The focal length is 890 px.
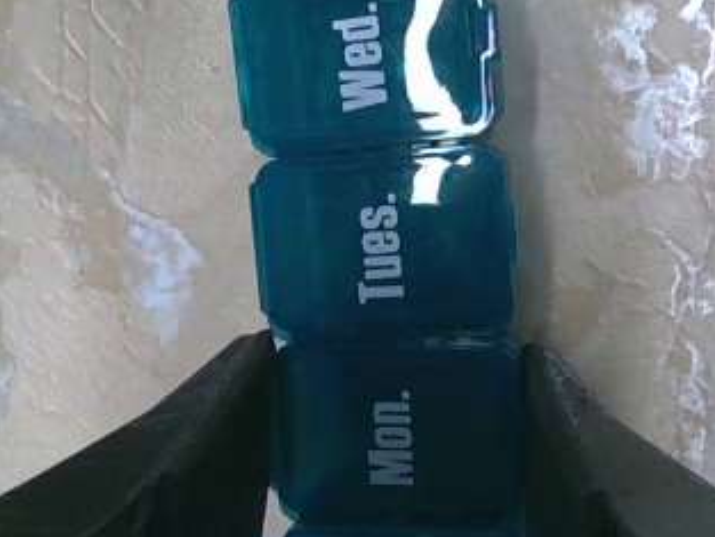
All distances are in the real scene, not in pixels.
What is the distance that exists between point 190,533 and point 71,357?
91mm

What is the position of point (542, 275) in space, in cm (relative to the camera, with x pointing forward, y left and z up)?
(15.2, -3.2, -0.1)

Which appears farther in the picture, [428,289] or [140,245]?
[140,245]

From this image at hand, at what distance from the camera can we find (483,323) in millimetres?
130

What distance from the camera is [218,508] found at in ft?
0.356

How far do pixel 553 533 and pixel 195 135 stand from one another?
0.317 feet

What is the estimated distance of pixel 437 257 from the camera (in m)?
0.130

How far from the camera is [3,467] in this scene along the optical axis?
18.7cm

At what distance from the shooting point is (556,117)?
0.482ft

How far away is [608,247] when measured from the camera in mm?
148

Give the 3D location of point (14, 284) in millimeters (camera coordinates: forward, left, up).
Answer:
(179, 66, -3)

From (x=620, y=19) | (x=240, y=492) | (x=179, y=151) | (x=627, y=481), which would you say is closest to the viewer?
(x=627, y=481)

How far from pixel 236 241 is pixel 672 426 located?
3.31 inches

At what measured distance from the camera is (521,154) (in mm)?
149

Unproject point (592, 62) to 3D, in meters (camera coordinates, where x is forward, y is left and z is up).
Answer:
(0.144, -0.039, 0.034)

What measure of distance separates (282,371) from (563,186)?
2.18 inches

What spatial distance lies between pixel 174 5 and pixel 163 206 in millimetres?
37

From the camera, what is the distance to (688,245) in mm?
144

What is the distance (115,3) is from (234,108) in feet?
0.097

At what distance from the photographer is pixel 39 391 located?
0.182 metres

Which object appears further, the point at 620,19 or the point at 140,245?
the point at 140,245

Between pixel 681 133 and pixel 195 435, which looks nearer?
pixel 195 435

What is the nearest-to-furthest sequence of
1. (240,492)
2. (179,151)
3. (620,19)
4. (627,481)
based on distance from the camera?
(627,481) → (240,492) → (620,19) → (179,151)
